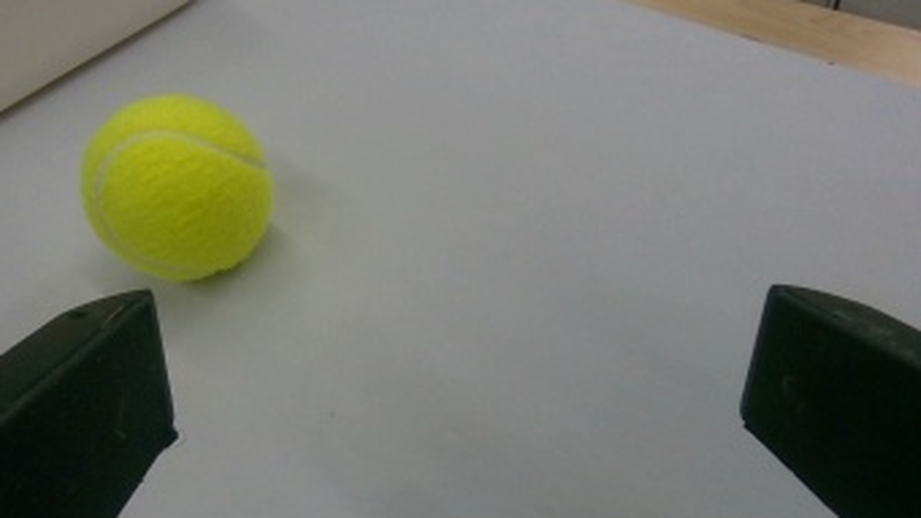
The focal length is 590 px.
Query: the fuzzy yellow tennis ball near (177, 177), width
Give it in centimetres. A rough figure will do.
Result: The true width of the fuzzy yellow tennis ball near (177, 177) is 6 centimetres.
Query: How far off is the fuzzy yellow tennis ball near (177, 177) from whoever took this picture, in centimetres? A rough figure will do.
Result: The distance from the camera to the fuzzy yellow tennis ball near (177, 177) is 19 centimetres.
